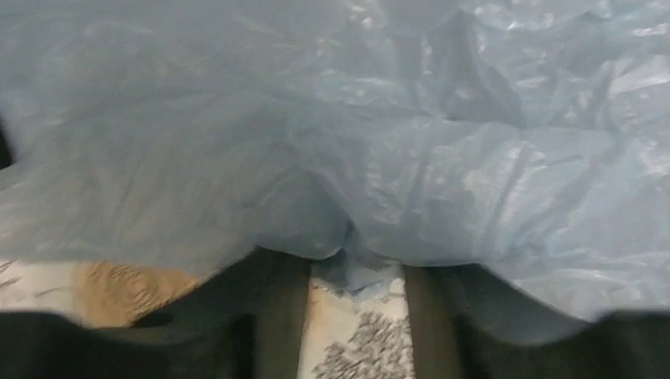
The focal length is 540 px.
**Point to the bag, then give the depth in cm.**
<412, 62>, 16.0 centimetres

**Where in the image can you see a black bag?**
No black bag visible.

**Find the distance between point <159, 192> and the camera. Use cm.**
13.7

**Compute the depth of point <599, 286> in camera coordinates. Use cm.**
16.8

